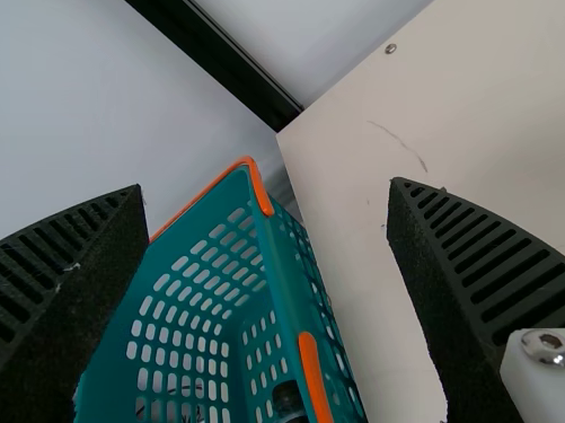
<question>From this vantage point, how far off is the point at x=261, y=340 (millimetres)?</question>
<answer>587 millimetres</answer>
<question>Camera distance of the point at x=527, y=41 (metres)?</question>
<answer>0.348 metres</answer>
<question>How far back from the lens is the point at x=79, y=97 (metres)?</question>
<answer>0.514 metres</answer>
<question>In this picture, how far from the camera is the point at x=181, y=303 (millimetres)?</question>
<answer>572 millimetres</answer>
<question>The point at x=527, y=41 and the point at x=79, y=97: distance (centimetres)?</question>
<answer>47.0 centimetres</answer>
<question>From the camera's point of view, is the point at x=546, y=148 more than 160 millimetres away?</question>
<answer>yep</answer>
